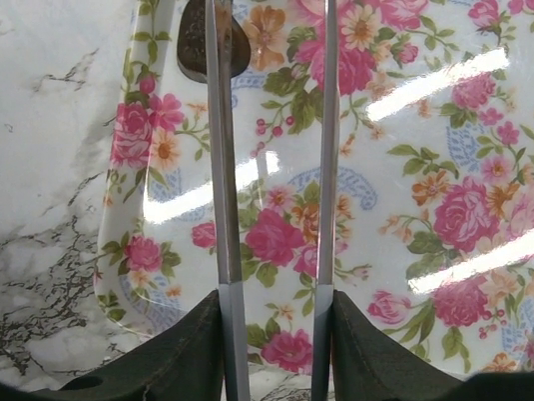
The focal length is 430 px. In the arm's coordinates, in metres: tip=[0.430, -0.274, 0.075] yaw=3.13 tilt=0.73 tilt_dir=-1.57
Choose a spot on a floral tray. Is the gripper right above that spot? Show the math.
Floral tray: pixel (505, 94)
Spot straight below the gripper: (284, 269)
Error right in the image ~ 0.095 m
Error up in the image ~ 0.076 m
Image right, in the arm's axes = (cos(yaw), sin(yaw)) = (cos(3.13), sin(3.13)) = (-1.000, 0.012)
Image up, in the arm's axes = (-sin(yaw), cos(yaw)) = (-0.012, -1.000)
Move = error right * image right + error up * image up = 0.095 * (-1.000, 0.012) + 0.076 * (-0.012, -1.000) = (-0.096, -0.075) m
Target = tip + move = (0.430, -0.274) + (-0.096, -0.075) = (0.334, -0.349) m
Length of the move = sqrt((-0.096)**2 + (-0.075)**2) = 0.122 m
Lined up (within 0.02 m)? 0.122 >= 0.02, so no
